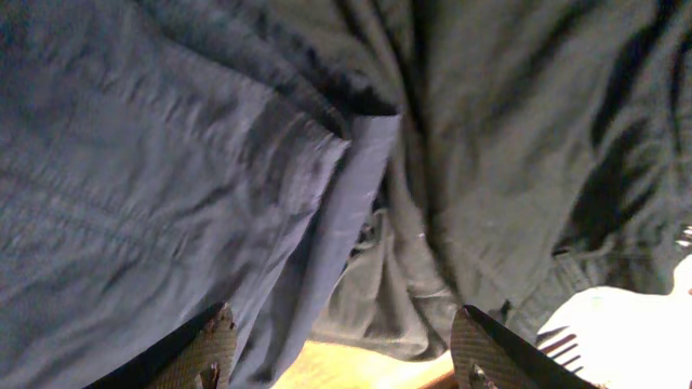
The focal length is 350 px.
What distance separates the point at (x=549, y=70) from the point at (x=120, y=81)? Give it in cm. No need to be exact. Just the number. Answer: 25
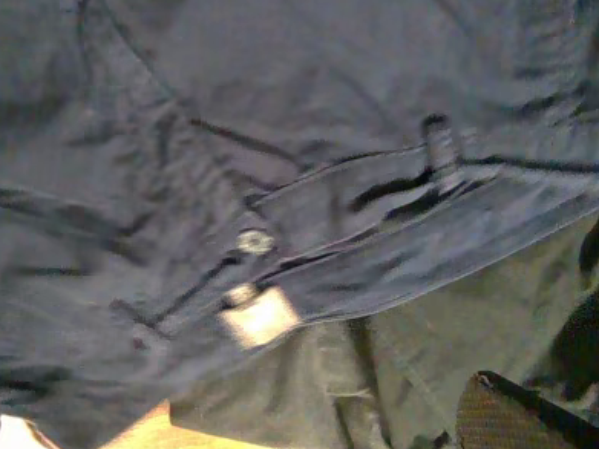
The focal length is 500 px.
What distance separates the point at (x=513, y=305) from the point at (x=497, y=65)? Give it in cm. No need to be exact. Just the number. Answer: 14
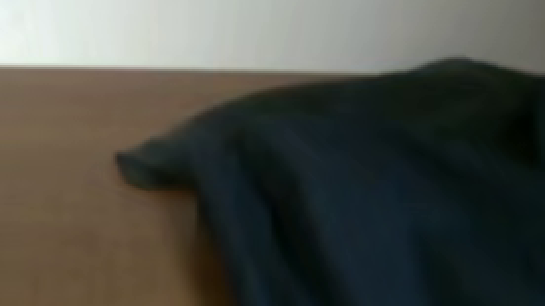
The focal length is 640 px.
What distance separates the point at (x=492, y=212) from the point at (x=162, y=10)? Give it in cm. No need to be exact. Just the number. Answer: 34
